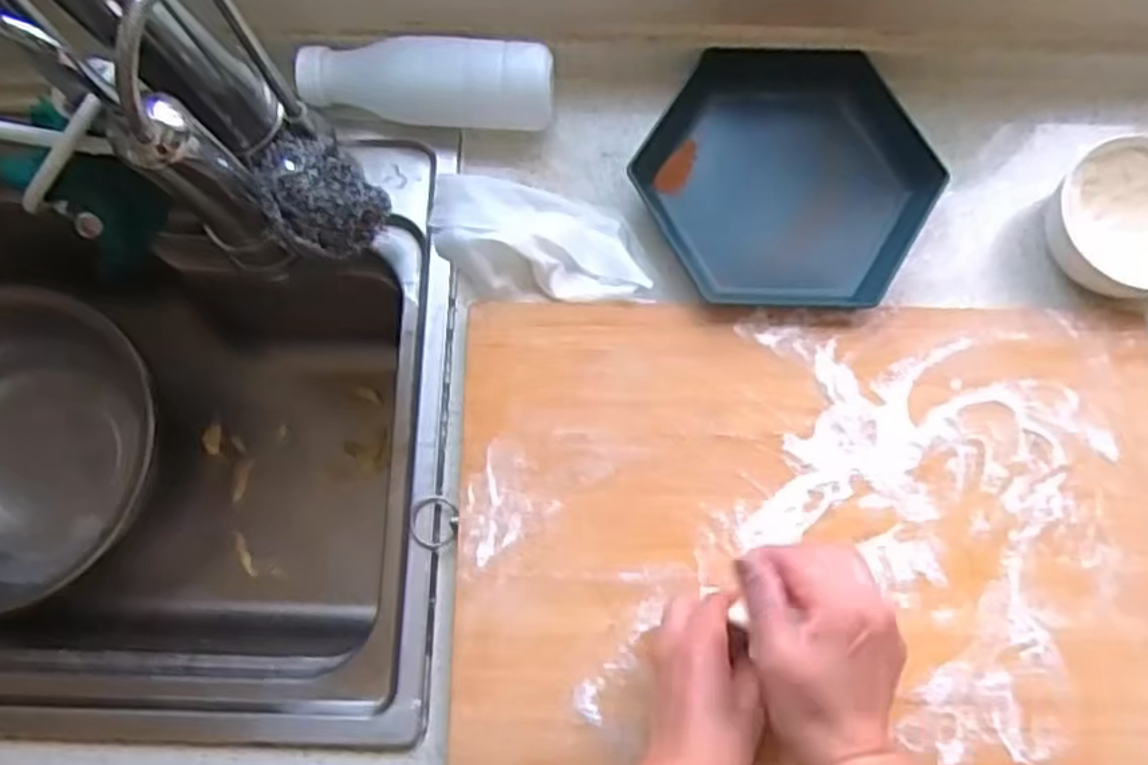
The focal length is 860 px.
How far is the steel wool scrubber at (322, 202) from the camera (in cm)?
56.5
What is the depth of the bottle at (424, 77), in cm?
60.8
